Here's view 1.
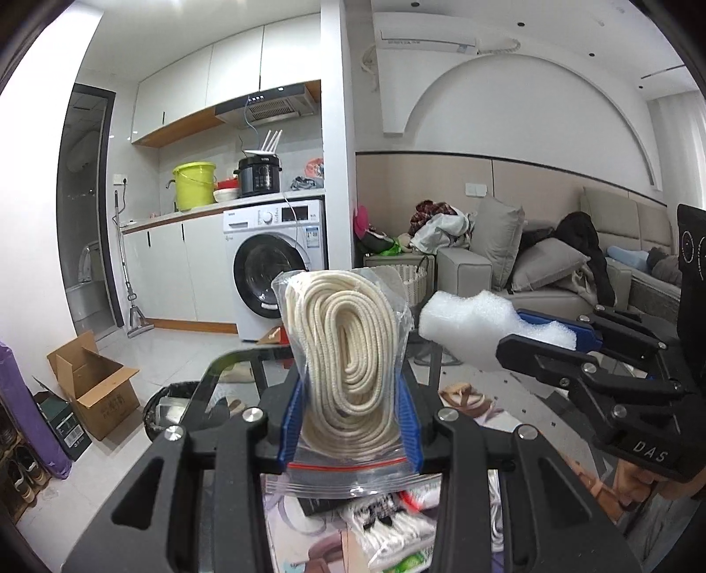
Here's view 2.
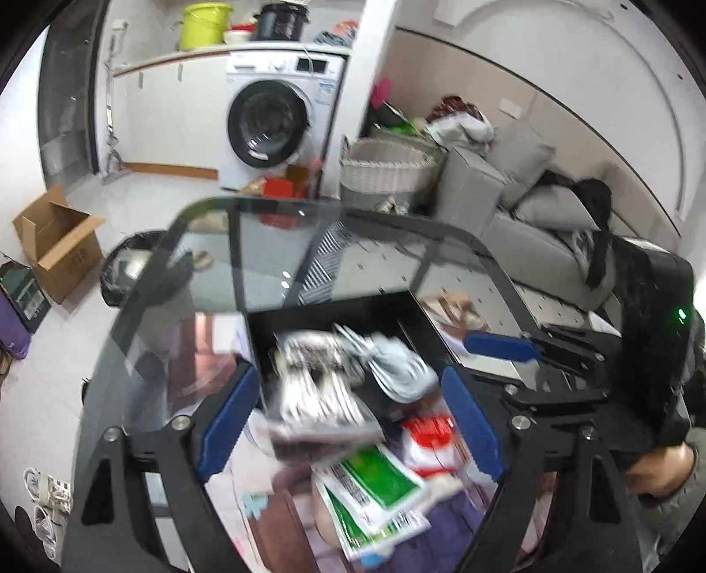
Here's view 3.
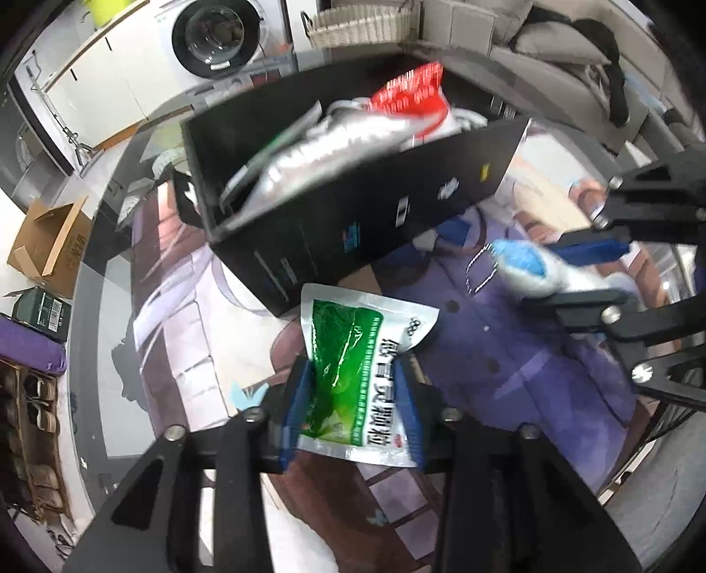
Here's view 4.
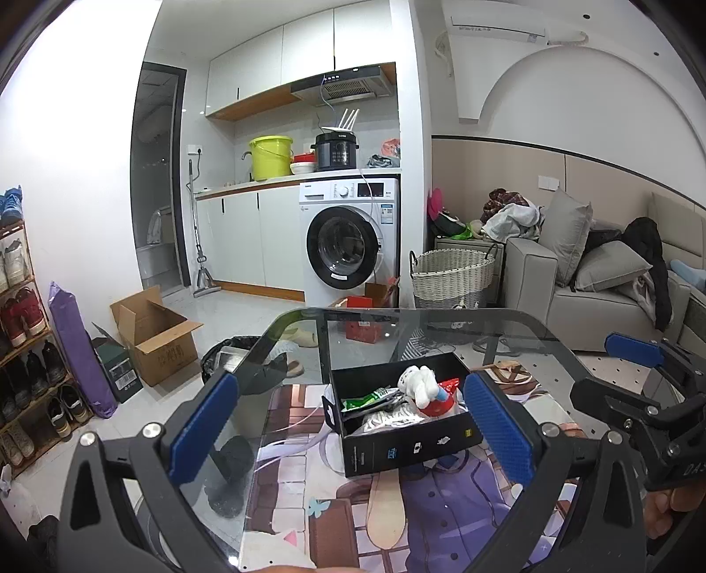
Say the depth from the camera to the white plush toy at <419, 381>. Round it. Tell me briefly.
Estimated at 0.3 m.
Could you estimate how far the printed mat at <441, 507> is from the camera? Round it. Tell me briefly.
0.2 m or so.
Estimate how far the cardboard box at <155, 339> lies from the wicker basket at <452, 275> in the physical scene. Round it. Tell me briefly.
Estimated: 1.4 m.
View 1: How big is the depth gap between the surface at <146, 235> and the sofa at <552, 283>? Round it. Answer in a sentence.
The surface at <146, 235> sits 0.4 m further back.
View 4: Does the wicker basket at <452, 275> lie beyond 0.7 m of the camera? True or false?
true
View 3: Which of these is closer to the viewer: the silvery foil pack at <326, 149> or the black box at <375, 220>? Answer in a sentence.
The silvery foil pack is closer to the camera.
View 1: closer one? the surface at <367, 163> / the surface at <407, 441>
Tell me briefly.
the surface at <407, 441>
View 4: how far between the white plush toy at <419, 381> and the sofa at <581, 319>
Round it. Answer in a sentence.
I get 1.3 m.
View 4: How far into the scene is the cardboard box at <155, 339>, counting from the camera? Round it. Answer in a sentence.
It's roughly 0.9 m from the lens.
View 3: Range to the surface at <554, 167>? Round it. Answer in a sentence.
It's 0.2 m away.
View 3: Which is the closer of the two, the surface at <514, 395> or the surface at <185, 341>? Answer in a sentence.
The surface at <514, 395> is closer to the camera.
